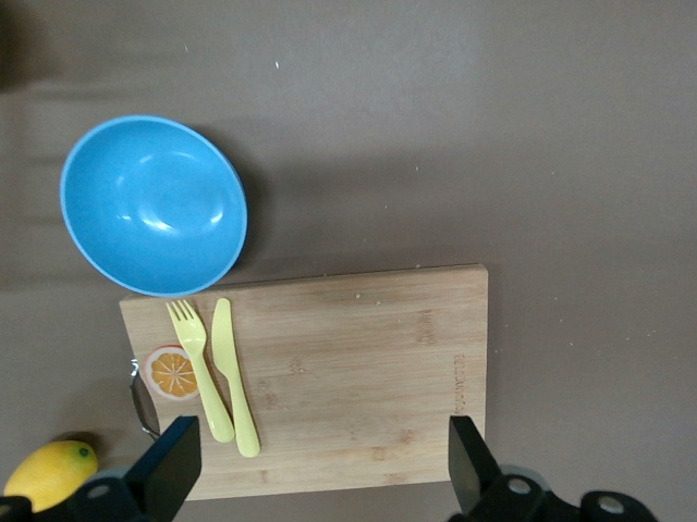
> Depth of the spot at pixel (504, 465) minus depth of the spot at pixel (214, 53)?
Approximately 13.2 cm.
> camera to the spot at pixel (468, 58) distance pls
Approximately 32.8 cm.
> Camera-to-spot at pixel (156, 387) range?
Approximately 39.8 cm.
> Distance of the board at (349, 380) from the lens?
Approximately 40.2 cm.
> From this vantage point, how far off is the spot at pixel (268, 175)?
Approximately 35.4 cm.
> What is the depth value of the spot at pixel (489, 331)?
Approximately 40.4 cm.
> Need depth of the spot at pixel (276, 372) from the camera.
Approximately 39.8 cm.
